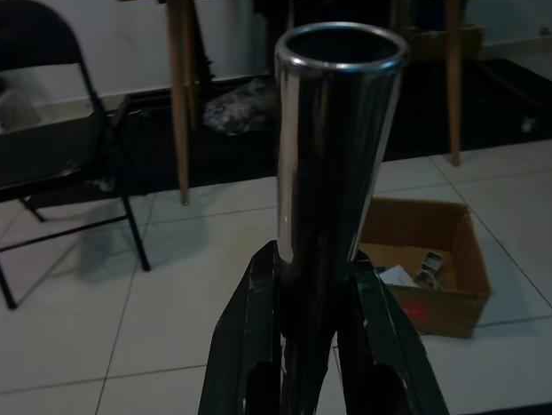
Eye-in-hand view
Verify: pixel column 456, row 72 has smaller depth from the camera than pixel column 90, row 385.
Answer:
No.
I need to know if pixel column 491, row 222 is closer than 2000 mm to the camera.
Answer:
Yes.
Say the depth of pixel column 94, row 359.
Answer:
Roughly 852 mm.
Tell me how far into the scene pixel column 453, row 148 sits, measured from the camera.
Answer:
Roughly 1248 mm.
Report the point-to-point distance between pixel column 434, row 279 and pixel column 491, row 222.
Answer:
Roughly 327 mm.
Checking: how far is pixel column 67, row 398 from my camera right now?
Answer:
Roughly 796 mm.
Find the distance between pixel column 434, row 279 and the camera.
Answer:
Roughly 876 mm.
